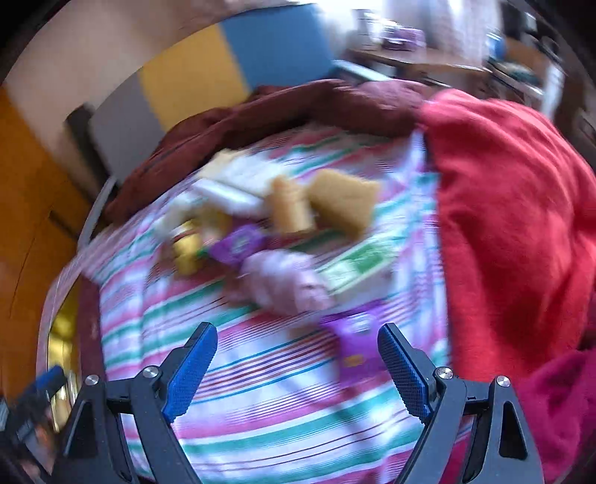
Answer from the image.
Across, is the pink cloth at <278, 279> bigger than 3.6 cm?
=> yes
Of the pink cloth at <278, 279> and the purple snack packet at <357, 326>, which has the smaller depth? Reply in plain English.
=> The purple snack packet is nearer.
